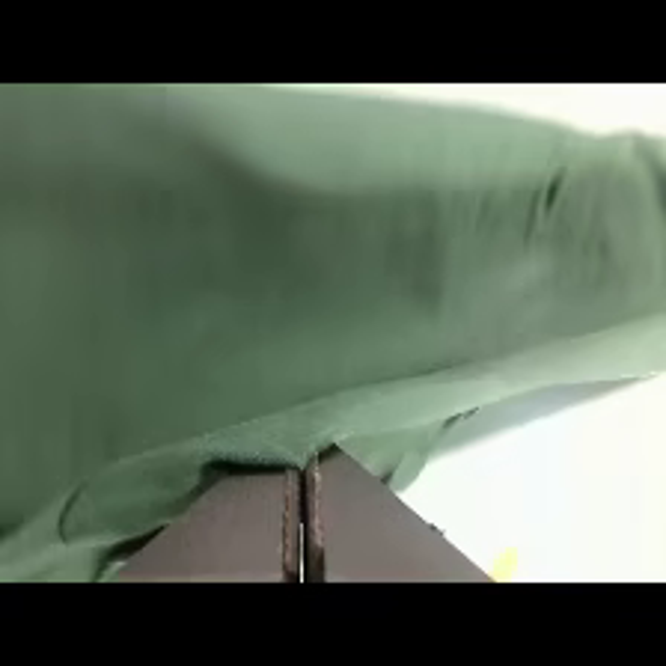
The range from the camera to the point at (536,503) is 0.50 meters.
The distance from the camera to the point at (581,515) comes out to 0.56 meters.
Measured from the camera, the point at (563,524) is 0.54 meters away.
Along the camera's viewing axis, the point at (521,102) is 0.36 meters out.
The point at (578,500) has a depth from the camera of 0.55 meters.
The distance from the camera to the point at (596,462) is 0.55 meters.
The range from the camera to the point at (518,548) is 0.50 meters.
